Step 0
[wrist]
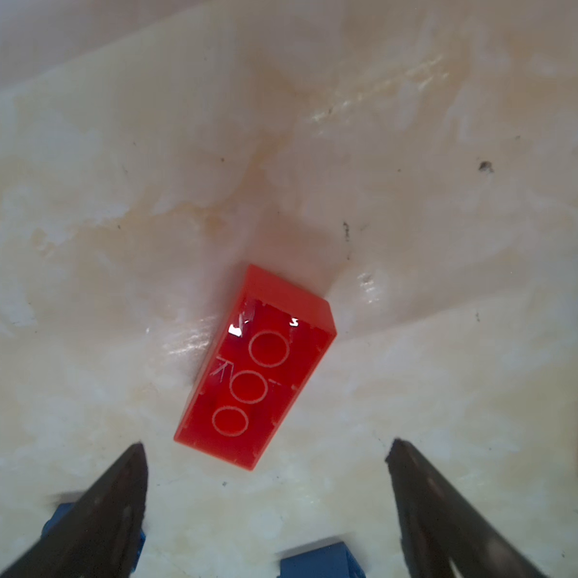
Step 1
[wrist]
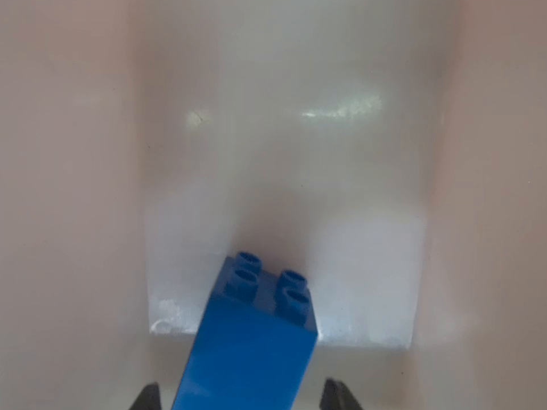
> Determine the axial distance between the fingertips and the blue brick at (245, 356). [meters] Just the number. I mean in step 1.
0.016
